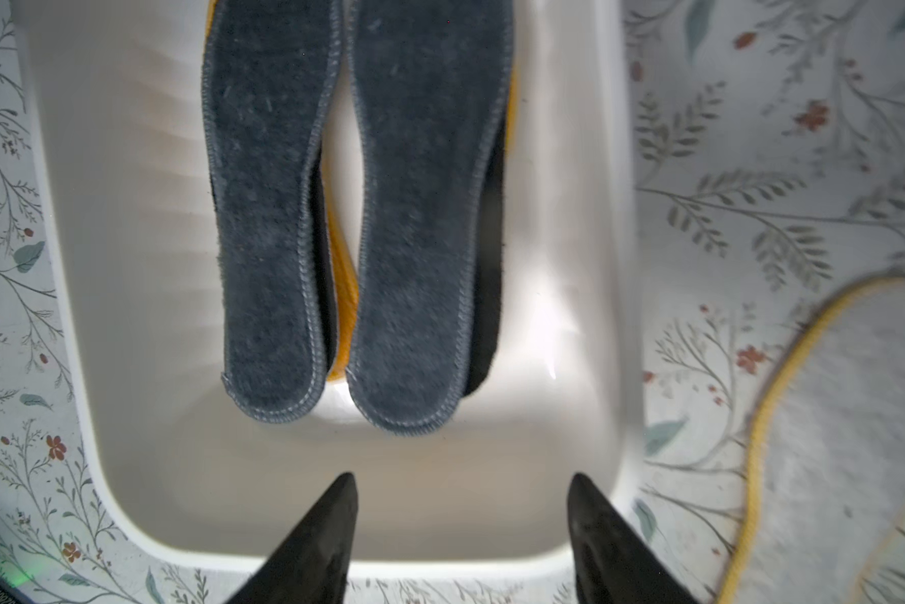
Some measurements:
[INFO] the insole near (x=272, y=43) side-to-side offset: Left by 10.3 cm
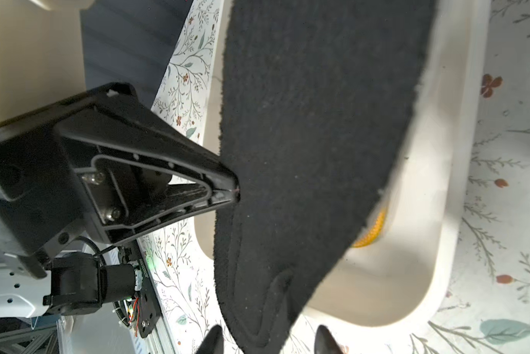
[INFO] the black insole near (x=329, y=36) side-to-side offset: Right by 1.2 cm
